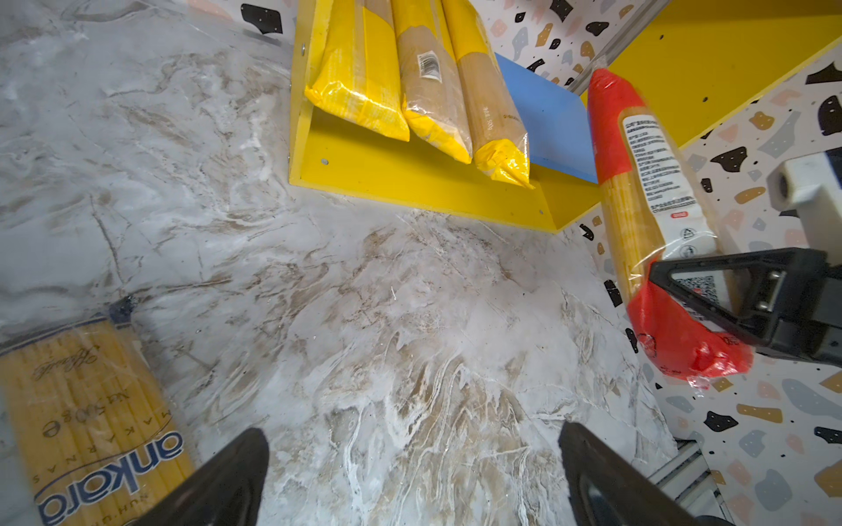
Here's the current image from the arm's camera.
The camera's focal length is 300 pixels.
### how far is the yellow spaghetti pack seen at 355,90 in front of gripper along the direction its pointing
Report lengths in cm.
21.8 centimeters

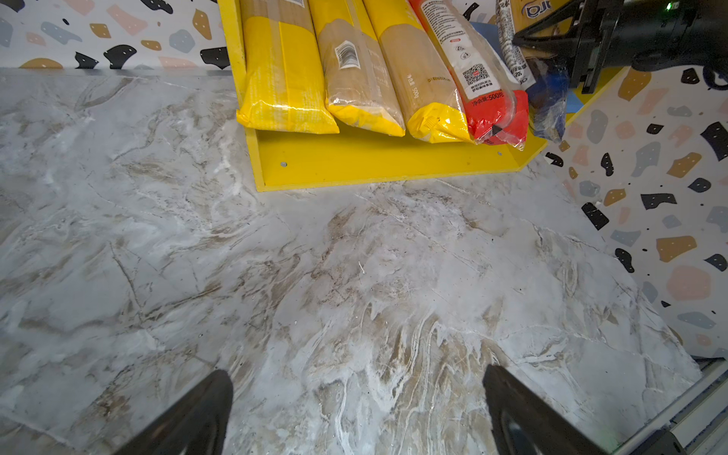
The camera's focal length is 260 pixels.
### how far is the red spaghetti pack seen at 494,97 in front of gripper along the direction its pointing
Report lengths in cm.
24.5 centimeters

